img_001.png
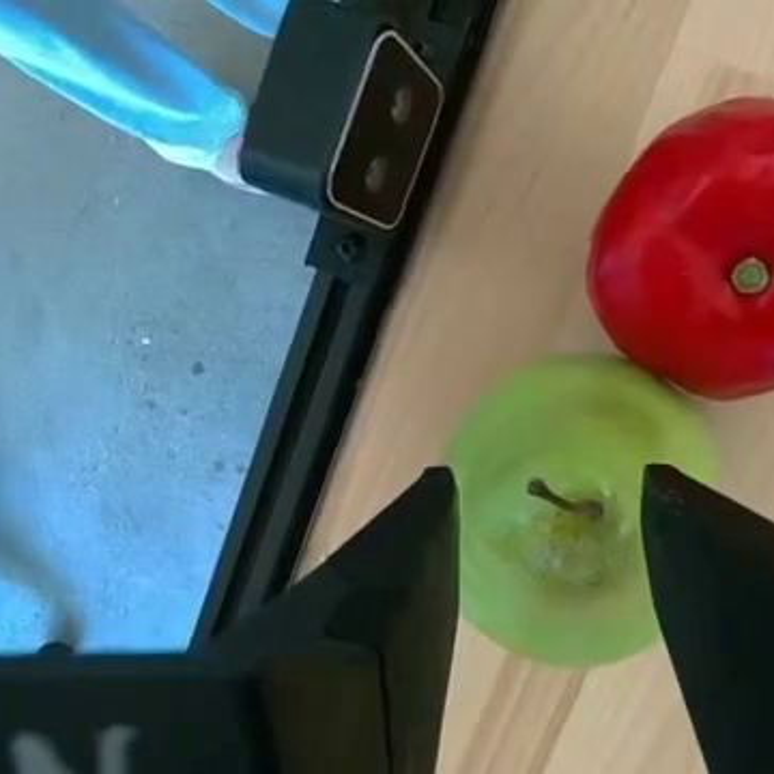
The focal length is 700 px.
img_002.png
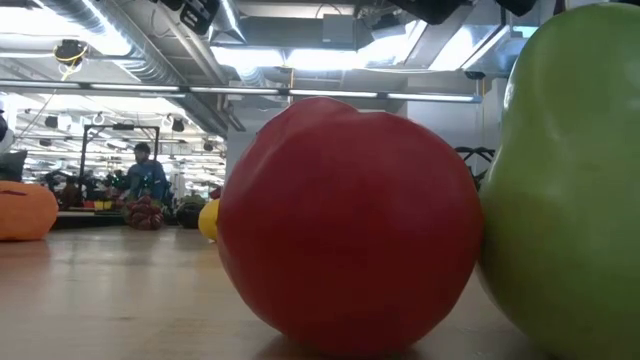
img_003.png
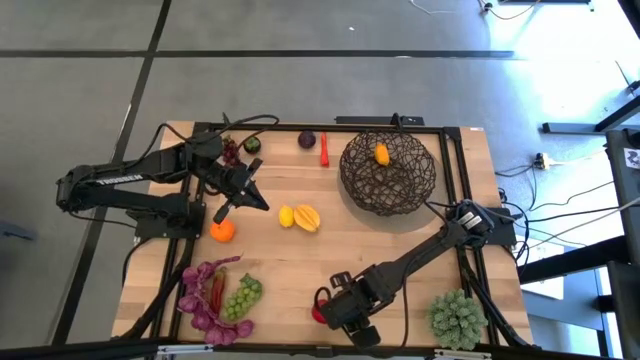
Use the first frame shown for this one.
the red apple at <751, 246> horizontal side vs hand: Right
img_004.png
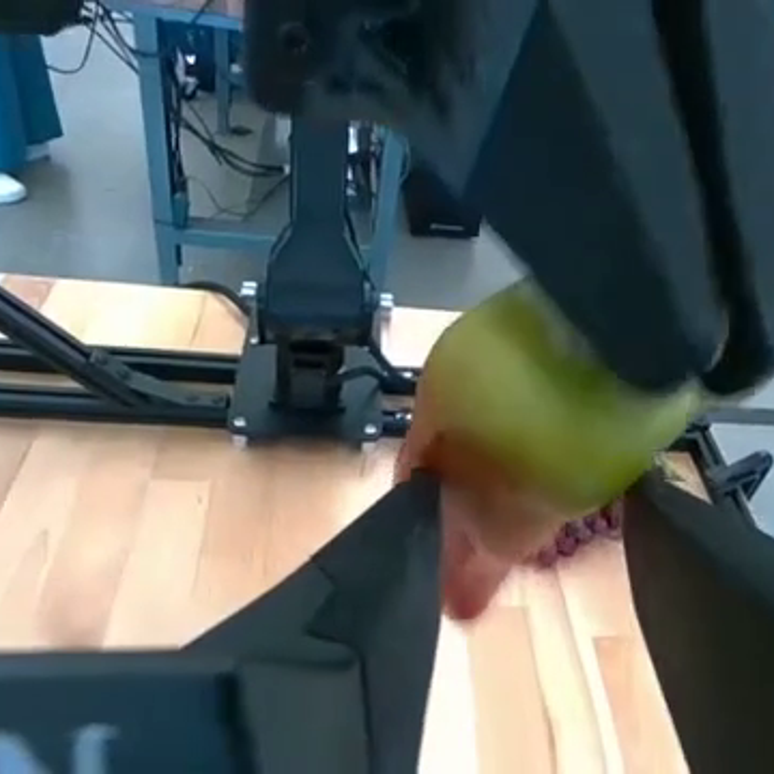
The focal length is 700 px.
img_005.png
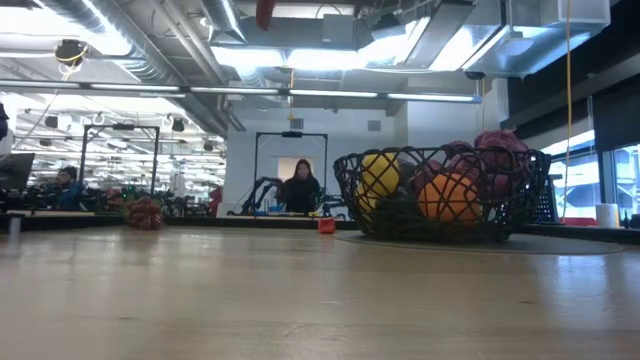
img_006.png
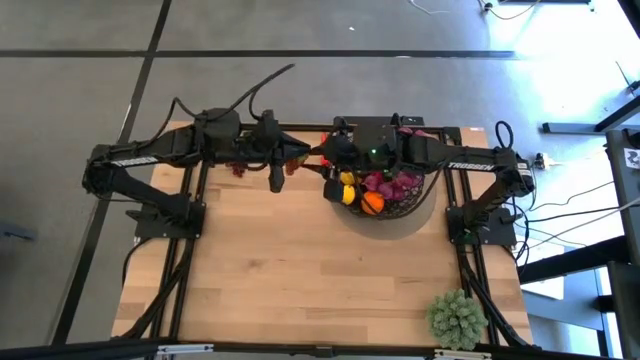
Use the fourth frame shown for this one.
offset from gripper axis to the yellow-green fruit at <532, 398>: Left 0.4 cm, then up 2.4 cm
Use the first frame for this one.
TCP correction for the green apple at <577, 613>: Right 0.9 cm, then down 3.5 cm
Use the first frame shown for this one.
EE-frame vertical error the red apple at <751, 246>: Up 3.4 cm
